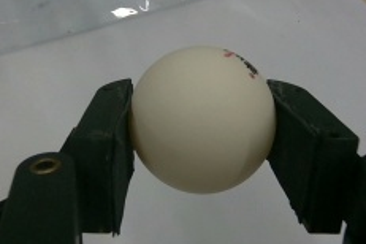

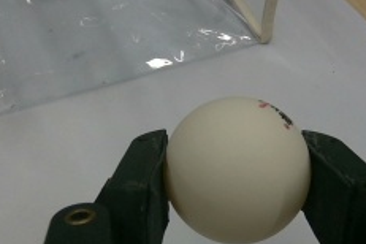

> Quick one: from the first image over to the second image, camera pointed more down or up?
up
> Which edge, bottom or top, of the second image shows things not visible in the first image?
top
